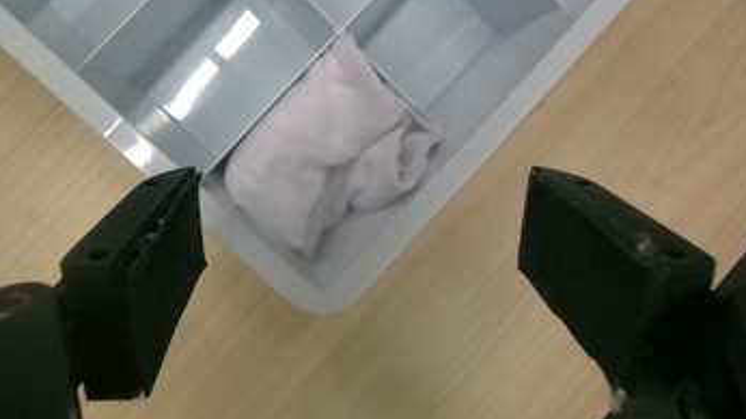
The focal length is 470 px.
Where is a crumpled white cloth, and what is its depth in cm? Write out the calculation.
Position in the image: (335, 150)
Endpoints: (277, 104), (381, 207)
Span in pixels = √((381 - 277)² + (207 - 104)²) = 146 px
Actual span ≈ 5.6 cm
Depth = focal length · actual span / span in pixels = 470 · 5.6 / 146 = 18.0 cm
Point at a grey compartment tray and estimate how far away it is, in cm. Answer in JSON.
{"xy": [335, 296], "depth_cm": 15.6}
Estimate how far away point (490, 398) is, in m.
0.252
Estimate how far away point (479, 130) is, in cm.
15.9
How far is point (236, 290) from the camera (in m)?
0.233
